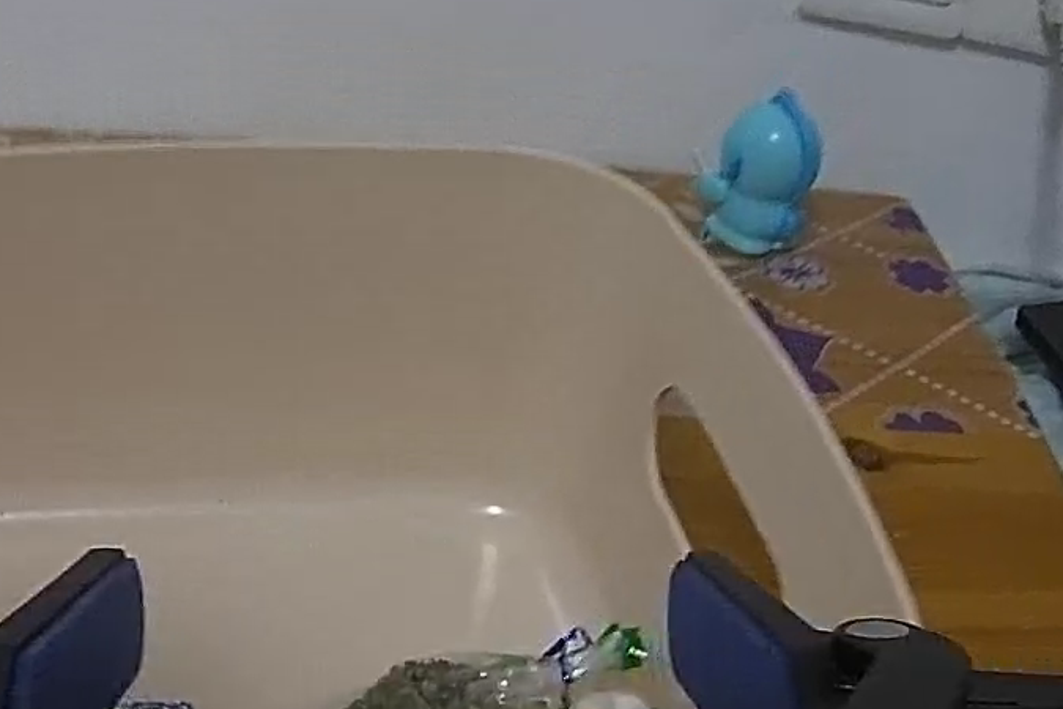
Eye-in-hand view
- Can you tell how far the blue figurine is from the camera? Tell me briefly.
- Roughly 45.8 cm from the viewpoint.
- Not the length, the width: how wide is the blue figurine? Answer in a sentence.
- I'd say 4.0 cm.
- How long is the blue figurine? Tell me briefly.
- Best guess, 7.1 cm.
